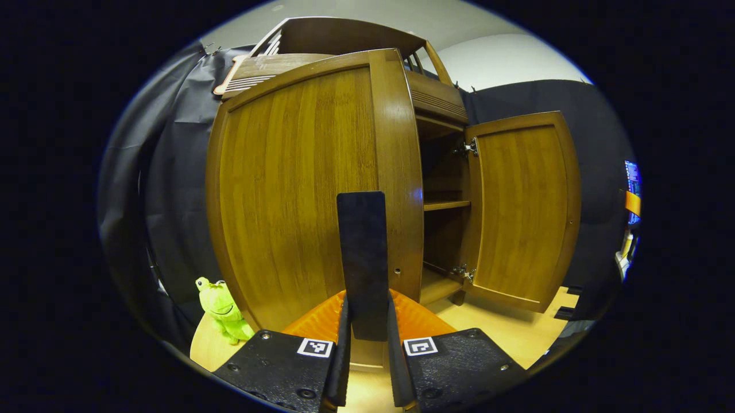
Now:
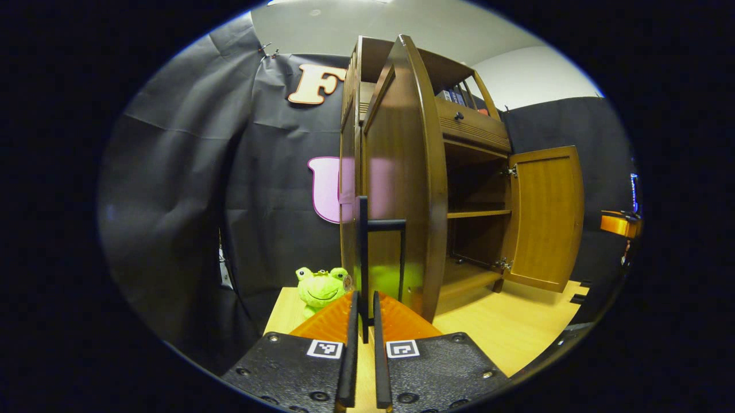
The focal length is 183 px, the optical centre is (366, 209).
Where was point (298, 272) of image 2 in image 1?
[197, 282]
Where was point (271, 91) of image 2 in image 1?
[199, 87]
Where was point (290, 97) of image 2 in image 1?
[215, 90]
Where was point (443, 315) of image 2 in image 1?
hidden
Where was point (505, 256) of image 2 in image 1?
[465, 262]
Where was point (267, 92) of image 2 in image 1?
[195, 88]
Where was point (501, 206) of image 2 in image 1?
[457, 195]
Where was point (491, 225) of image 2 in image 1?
[446, 221]
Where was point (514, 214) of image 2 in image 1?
[475, 207]
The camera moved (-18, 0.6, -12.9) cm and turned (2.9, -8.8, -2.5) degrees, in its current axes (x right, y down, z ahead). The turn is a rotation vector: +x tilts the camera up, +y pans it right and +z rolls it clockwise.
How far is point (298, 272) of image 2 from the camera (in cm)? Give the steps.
Same point in image 1: (197, 282)
Lens distortion: too large to triangulate
Depth: about 42.6 cm
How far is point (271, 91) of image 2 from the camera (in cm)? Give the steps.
Same point in image 1: (199, 87)
Lens distortion: too large to triangulate
Depth: about 55.8 cm
